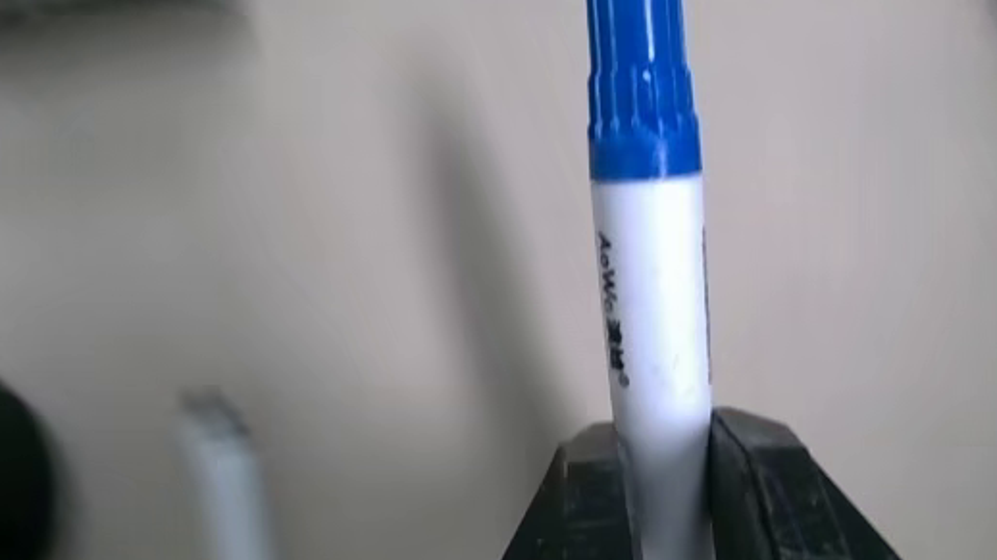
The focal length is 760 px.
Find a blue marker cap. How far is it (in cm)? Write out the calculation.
Location: (645, 124)
Opposite edges: (590, 37), (682, 34)
Apparent size = sqrt((682 - 590)^2 + (37 - 34)^2) = 92 px
Actual size ≈ 1.1 cm
Distance from the camera = focal length * actual size / apparent size = 760 * 1.1 / 92 = 9.1 cm
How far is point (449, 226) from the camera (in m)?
0.138
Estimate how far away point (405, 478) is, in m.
0.140
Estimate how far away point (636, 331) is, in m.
0.089
